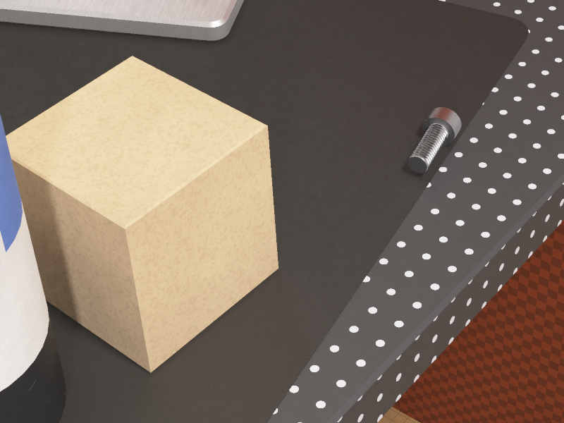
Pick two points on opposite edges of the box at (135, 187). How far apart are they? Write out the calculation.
True span ~ 10.5 cm
Edge pixels: (64, 99), (232, 305)
Span in pixels = sqrt((232 - 64)**2 + (305 - 99)**2) = 266 px
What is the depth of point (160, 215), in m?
0.472
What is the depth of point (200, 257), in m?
0.502
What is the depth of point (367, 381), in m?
0.503
